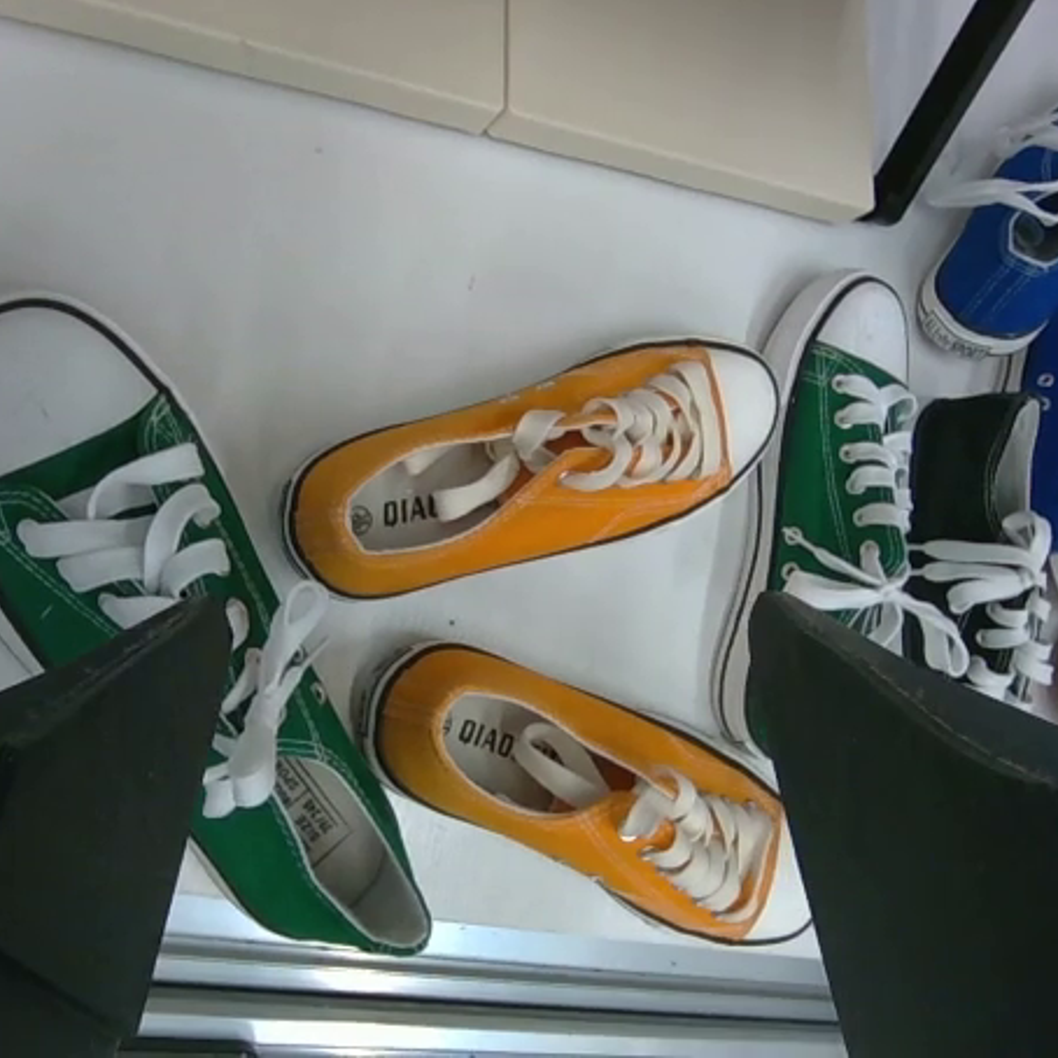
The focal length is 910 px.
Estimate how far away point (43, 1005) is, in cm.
9.0
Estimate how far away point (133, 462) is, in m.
0.293
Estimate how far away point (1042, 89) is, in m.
0.620
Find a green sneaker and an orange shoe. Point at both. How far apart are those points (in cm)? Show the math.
Green sneaker: pixel (82, 509), depth ≈ 29.0 cm
Orange shoe: pixel (621, 446), depth ≈ 36.4 cm
Difference in the image plane ≈ 18.5 cm
Depth difference = 36.4 - 29.0 = 7.4 cm
Straight-line distance = √(difference in the image plane² + depth difference²) = √(18.5² + 7.4²) = 19.9 cm
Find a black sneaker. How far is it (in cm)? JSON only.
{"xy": [977, 546], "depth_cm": 46.3}
